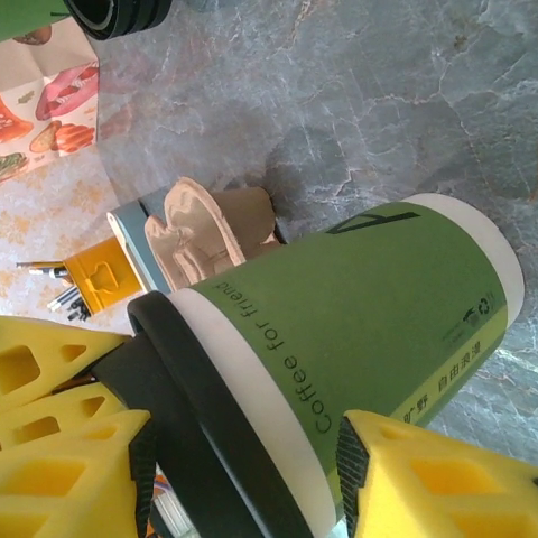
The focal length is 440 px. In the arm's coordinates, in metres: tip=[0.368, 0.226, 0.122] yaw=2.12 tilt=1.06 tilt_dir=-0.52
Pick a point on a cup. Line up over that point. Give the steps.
Cup: at (367, 304)
Spot straight below the gripper: (307, 392)
Error right in the picture ≈ -0.011 m (as if seen from straight overhead; perspective puts the point's pixel right of the landing spot)
Error up in the picture ≈ -0.003 m
Picture right, in the arm's axes = (cos(yaw), sin(yaw)) = (cos(2.12), sin(2.12)) = (-0.522, 0.853)
Picture up, in the arm's axes = (-sin(yaw), cos(yaw)) = (-0.853, -0.522)
Move = error right * picture right + error up * picture up = -0.011 * (-0.522, 0.853) + (-0.003) * (-0.853, -0.522) = (0.008, -0.008) m
New position = tip + move = (0.368, 0.226) + (0.008, -0.008) = (0.376, 0.218) m
Distance to move = sqrt(0.008^2 + (-0.008)^2) = 0.011 m
Already lined up (within 0.02 m)? 0.011 < 0.02, so yes
